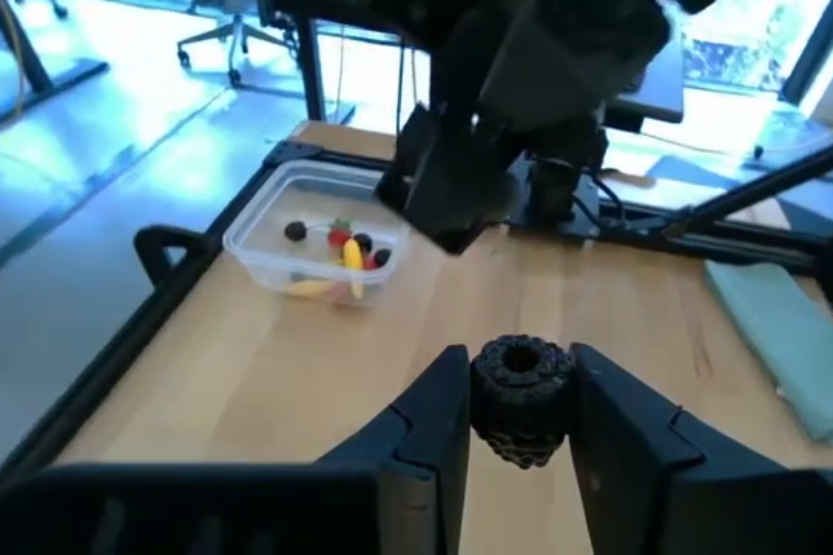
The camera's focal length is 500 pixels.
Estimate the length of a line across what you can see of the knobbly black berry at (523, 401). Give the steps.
True size: about 2.8 cm
Opposite edges: (523, 335), (523, 467)
Size in the image = 467 - 335 = 132 px
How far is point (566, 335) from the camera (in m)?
0.53
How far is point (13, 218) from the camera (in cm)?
179.0
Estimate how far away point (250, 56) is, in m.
2.93
